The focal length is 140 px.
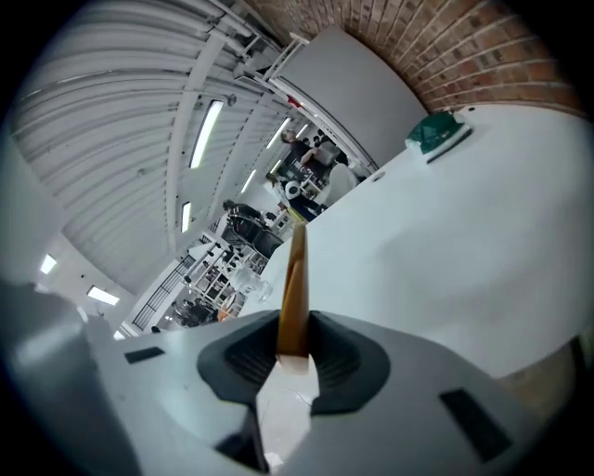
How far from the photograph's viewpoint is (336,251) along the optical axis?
1.161 feet

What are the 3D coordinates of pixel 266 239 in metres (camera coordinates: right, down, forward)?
(-0.381, -0.004, 1.730)

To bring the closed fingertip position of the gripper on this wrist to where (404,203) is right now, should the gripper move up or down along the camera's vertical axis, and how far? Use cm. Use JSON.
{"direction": "up", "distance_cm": 13.1}

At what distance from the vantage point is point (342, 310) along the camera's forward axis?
0.21 metres

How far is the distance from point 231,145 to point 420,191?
426.1cm

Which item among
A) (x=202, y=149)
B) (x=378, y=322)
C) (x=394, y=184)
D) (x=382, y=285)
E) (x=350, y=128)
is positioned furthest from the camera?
(x=202, y=149)

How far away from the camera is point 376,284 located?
0.20 meters

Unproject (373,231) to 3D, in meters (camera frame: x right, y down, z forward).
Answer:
(0.166, -0.017, 0.284)

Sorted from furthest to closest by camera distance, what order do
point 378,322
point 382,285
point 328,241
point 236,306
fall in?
1. point 236,306
2. point 328,241
3. point 382,285
4. point 378,322

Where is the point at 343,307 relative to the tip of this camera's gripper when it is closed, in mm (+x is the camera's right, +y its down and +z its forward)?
(85, 60, 109)

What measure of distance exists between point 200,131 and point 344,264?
8.364ft

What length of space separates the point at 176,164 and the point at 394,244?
9.809 feet

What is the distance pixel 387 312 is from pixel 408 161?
437 mm

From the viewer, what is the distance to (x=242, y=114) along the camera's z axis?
8.011 ft

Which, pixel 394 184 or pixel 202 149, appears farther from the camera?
pixel 202 149

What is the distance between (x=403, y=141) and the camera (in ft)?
2.08

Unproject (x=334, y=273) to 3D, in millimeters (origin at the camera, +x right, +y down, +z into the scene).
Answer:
(82, 75, 299)

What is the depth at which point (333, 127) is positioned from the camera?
0.72 m

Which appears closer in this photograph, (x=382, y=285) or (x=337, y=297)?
(x=382, y=285)

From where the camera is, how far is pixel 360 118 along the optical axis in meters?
0.64

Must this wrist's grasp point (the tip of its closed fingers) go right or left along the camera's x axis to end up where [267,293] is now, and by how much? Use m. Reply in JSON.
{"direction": "left", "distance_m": 0.102}

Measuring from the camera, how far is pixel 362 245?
285mm

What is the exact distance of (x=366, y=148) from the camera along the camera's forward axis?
734 millimetres

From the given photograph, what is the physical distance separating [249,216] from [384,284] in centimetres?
181.6

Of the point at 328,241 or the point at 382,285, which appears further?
the point at 328,241

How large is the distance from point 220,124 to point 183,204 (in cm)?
189.1

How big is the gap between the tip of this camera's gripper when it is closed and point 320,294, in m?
0.20
